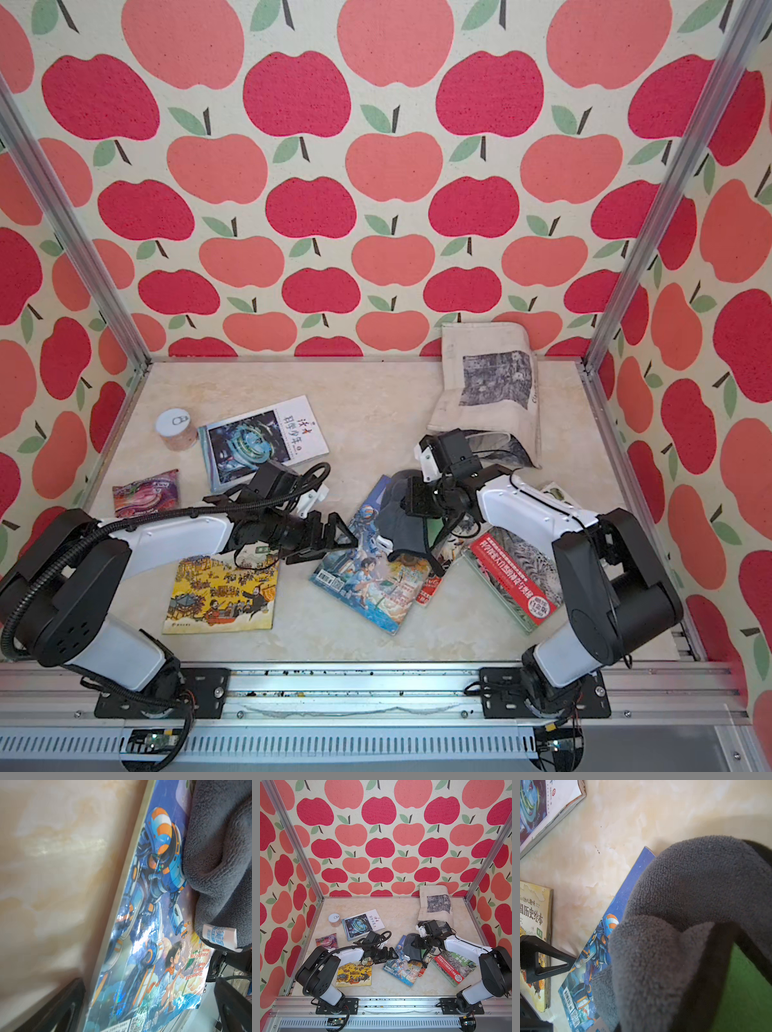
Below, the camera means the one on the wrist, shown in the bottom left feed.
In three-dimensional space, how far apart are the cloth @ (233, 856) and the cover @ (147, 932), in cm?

8.8 centimetres.

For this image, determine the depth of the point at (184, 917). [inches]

5.6 inches.

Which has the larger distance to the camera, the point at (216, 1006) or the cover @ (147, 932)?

The point at (216, 1006).

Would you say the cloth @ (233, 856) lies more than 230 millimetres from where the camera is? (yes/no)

No.

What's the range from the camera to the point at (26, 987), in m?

0.087 metres.

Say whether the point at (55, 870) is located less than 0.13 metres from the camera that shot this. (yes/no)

Yes.

